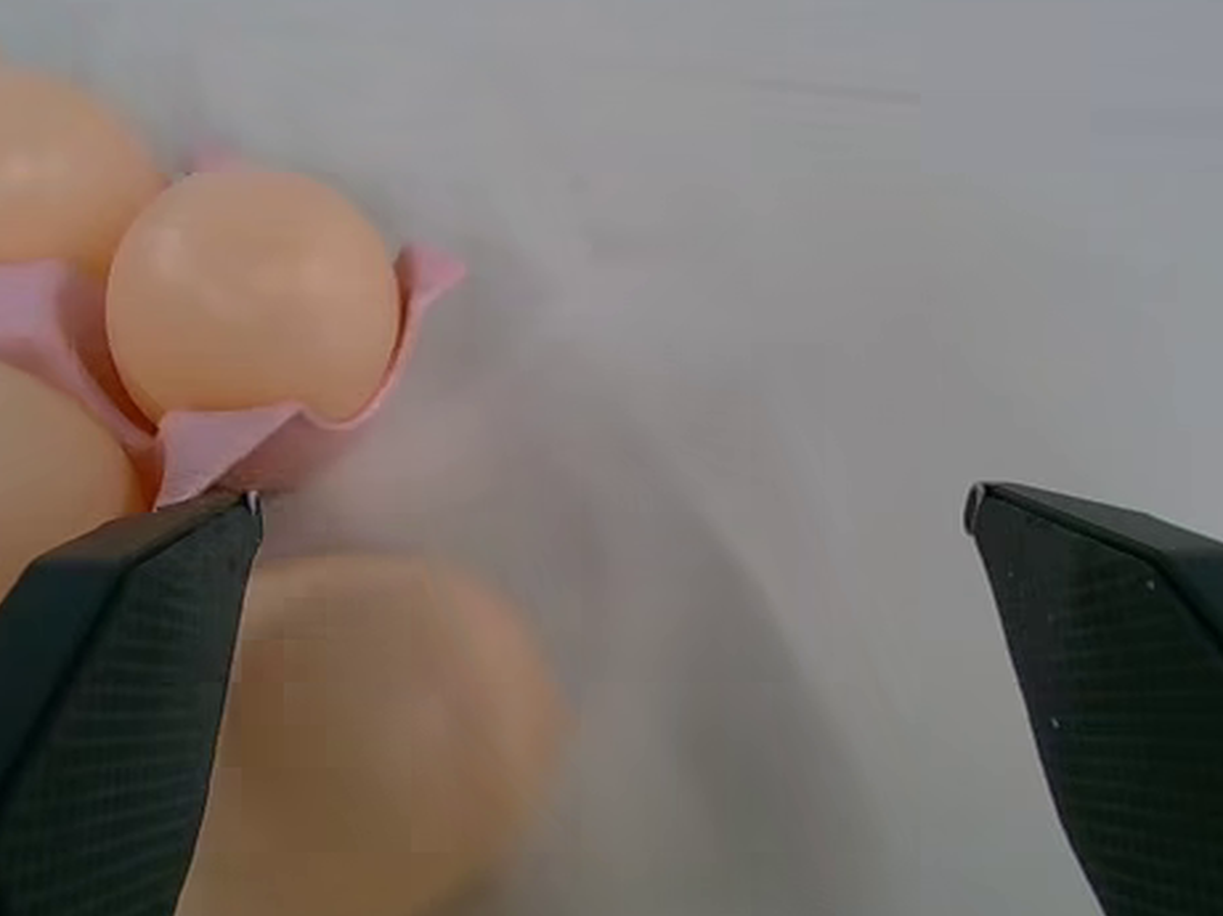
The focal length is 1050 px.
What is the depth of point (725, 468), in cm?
15.5
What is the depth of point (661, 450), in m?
0.157
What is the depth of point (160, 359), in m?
0.139
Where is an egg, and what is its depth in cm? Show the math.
Position in the image: (253, 285)
Edge pixels: (107, 293), (399, 297)
Span in the image = √((399 − 107)² + (297 − 293)²) = 292 px
Physical span ≈ 4.0 cm
Distance from the camera = focal length × physical span / span in the image = 1050 × 4.0 / 292 = 14.4 cm
